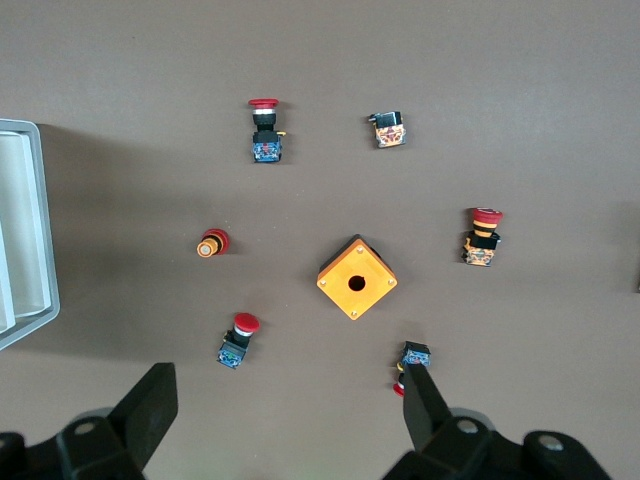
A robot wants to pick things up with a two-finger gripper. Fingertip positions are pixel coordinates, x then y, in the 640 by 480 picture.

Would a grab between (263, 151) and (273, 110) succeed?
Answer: No

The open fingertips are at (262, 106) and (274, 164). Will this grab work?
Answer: No

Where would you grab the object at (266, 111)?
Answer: [[248, 131], [288, 130]]

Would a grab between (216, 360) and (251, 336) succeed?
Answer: No

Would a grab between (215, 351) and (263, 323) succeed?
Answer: Yes

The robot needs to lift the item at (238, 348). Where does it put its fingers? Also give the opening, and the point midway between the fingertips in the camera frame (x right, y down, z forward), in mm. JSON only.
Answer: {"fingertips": [[220, 329], [256, 345]], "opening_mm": 57, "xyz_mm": [-126, 138, 577]}

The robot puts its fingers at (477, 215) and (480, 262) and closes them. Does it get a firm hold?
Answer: No

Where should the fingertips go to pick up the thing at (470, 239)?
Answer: [[458, 232], [501, 238]]

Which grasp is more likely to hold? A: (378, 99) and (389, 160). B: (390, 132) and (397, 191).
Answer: A

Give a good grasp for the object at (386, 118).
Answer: [[366, 133], [409, 126]]

